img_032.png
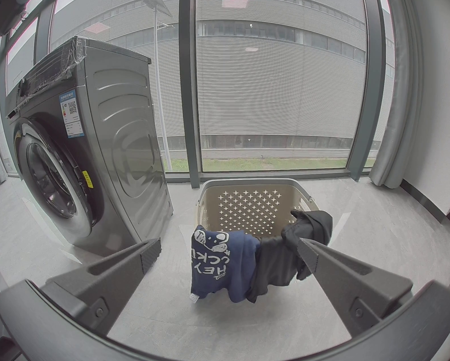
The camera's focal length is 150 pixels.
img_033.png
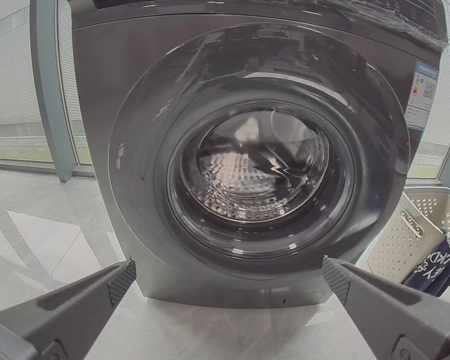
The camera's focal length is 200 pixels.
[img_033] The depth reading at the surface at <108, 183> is 331 mm.
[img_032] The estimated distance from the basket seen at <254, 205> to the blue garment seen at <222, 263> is 313 mm.
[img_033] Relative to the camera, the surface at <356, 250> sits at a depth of 339 mm.
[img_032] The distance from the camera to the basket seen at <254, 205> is 627 mm.
